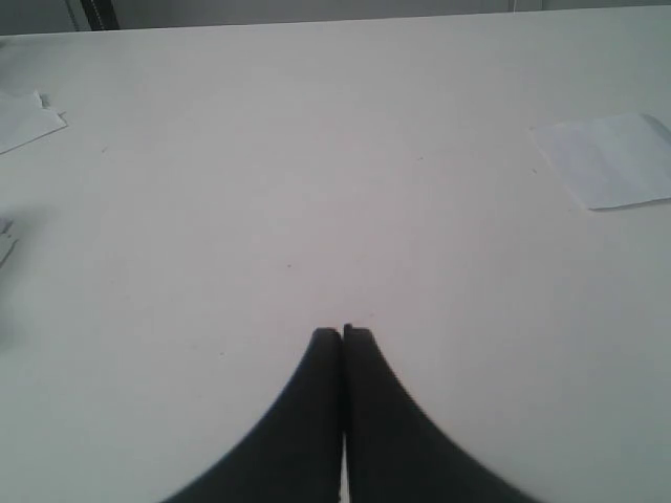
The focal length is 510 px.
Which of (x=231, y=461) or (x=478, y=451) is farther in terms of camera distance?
(x=478, y=451)

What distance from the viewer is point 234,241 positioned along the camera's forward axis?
0.356 metres

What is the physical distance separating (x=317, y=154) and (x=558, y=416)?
0.898ft

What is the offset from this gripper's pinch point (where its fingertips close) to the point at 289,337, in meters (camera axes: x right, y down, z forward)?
(-0.026, 0.030, 0.170)

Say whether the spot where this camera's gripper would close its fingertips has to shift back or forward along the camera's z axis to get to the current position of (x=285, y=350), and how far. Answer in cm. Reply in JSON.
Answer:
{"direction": "forward", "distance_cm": 16.4}

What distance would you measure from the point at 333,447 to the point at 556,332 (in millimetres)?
242

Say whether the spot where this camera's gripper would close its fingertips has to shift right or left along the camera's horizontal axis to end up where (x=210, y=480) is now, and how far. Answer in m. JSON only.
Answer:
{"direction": "left", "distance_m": 0.017}

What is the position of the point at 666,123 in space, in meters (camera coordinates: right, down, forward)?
(0.284, -0.090, 0.445)

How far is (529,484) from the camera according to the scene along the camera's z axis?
0.731 feet

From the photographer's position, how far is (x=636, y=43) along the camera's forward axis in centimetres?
58.0

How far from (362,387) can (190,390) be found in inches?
8.03

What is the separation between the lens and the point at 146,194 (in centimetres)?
40.6

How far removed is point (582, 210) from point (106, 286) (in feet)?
1.059

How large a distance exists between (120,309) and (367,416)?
27.1cm

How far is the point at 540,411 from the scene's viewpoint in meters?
0.248

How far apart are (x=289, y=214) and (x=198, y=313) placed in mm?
104

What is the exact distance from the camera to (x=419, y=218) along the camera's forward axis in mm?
365

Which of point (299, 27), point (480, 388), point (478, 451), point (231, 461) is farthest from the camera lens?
point (299, 27)

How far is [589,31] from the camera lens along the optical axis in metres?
0.615

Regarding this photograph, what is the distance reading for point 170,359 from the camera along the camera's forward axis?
0.283 meters

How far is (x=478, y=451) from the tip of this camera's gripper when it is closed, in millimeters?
149

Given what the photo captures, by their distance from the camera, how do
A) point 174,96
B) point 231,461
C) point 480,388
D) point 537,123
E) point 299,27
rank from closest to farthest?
point 231,461 < point 480,388 < point 537,123 < point 174,96 < point 299,27

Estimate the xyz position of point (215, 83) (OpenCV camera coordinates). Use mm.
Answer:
(-129, -158, 564)

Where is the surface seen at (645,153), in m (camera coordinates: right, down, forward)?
(0.245, -0.059, 0.410)

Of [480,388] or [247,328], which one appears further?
[247,328]

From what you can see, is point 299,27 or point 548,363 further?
point 299,27

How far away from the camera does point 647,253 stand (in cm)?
32.5
